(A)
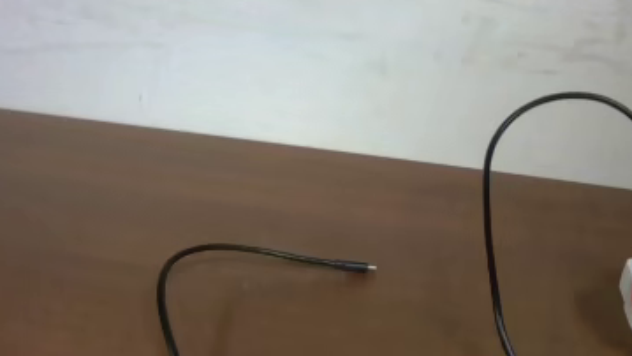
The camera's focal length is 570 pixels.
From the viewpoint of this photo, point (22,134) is 655 millimetres away.
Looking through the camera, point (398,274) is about 427 millimetres away.
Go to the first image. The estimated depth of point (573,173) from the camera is 586 millimetres.
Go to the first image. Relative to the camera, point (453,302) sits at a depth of 395 millimetres.
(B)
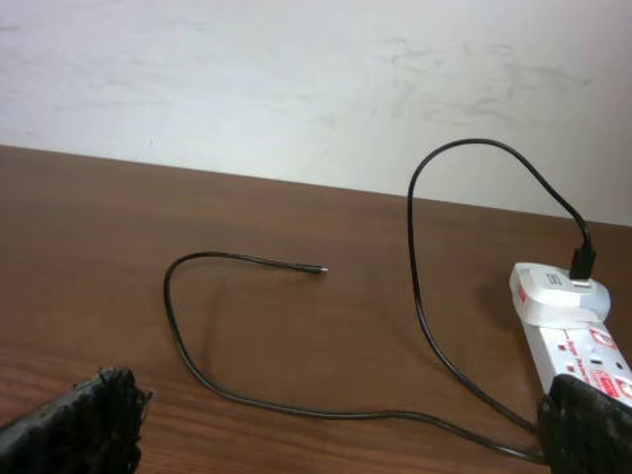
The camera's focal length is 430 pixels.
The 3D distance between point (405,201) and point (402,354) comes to 299 millimetres.
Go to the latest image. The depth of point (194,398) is 298 millimetres.
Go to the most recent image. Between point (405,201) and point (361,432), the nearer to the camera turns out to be point (361,432).
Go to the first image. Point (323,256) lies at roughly 450 millimetres from the camera.
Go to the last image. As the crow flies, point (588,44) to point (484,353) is 404 millimetres.
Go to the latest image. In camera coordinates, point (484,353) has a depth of 344 millimetres.
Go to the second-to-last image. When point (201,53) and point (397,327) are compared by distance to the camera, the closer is point (397,327).
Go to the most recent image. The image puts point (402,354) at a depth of 341 millimetres.
